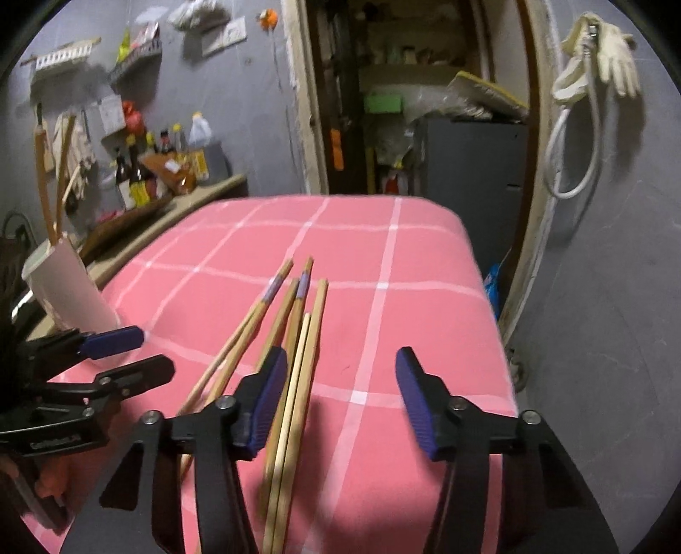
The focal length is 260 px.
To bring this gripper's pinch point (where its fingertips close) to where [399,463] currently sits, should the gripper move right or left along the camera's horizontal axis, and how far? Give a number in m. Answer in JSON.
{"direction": "right", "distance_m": 0.031}

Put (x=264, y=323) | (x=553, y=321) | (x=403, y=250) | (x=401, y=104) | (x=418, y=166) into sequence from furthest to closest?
(x=401, y=104) > (x=418, y=166) > (x=553, y=321) > (x=403, y=250) > (x=264, y=323)

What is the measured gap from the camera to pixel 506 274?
0.883 meters

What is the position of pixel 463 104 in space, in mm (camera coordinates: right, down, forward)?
(530, -762, 818)

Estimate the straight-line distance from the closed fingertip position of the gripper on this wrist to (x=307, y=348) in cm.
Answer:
5.7

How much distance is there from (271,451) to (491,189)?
45.62 inches

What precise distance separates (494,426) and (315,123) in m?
0.793

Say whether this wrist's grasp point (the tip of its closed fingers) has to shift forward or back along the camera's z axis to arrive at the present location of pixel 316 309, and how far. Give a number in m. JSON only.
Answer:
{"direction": "forward", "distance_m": 0.083}

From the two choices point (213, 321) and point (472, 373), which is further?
point (213, 321)

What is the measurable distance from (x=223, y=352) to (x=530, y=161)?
0.917 m

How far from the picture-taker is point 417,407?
0.279 feet

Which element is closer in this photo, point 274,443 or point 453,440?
point 453,440

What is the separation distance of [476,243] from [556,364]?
657mm

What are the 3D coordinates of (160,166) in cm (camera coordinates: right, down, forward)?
(-54.8, -36.4, 61.2)

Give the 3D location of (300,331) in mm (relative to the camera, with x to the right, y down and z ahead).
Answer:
(-29, 36, 198)

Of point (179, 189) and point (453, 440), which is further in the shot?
point (179, 189)

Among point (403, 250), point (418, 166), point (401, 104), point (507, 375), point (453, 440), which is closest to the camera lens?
point (453, 440)

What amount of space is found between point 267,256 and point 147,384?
0.643 ft

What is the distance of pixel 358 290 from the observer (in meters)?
0.226

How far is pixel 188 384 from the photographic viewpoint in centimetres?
16.4

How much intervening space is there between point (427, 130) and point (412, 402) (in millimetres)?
1046

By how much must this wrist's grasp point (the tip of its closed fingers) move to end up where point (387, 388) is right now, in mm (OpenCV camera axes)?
(30, 28, 24)

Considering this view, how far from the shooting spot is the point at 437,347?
0.171 metres

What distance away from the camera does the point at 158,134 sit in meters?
0.718

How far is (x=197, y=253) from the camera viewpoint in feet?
1.009

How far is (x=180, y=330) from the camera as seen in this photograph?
0.684 ft

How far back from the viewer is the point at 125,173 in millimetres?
635
